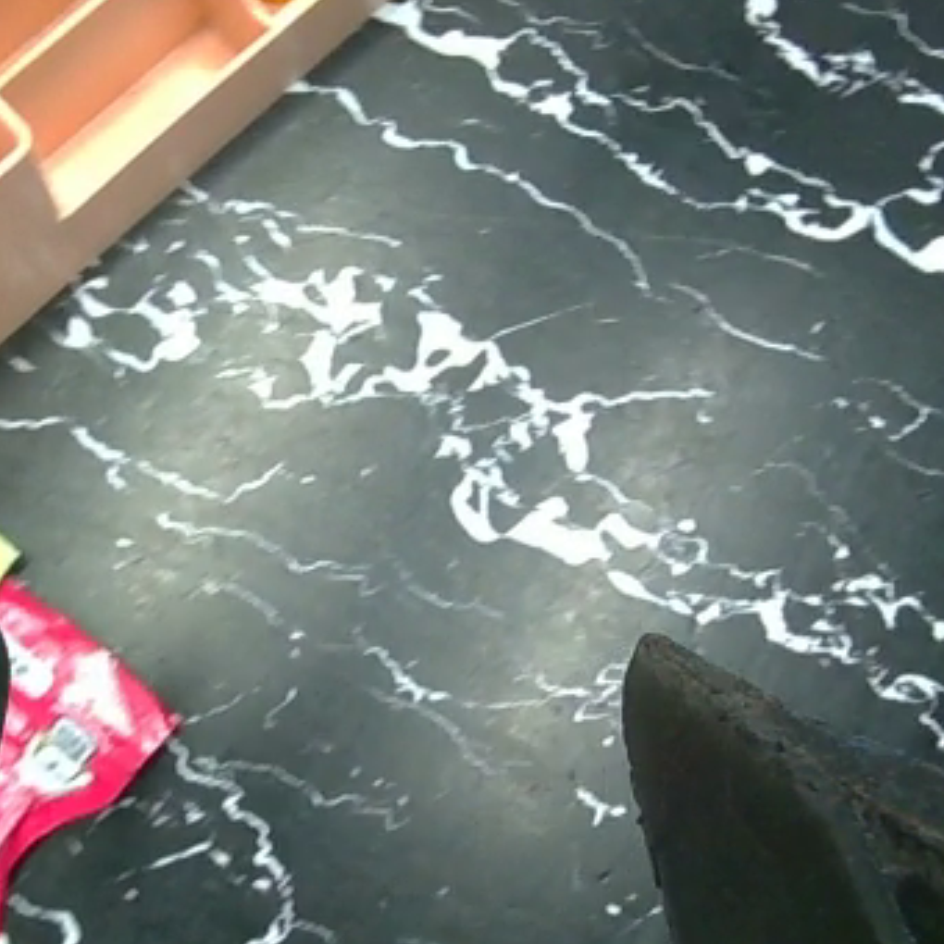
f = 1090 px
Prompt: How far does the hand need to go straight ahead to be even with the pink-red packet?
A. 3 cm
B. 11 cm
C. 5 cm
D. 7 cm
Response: D

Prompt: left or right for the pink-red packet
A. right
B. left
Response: B

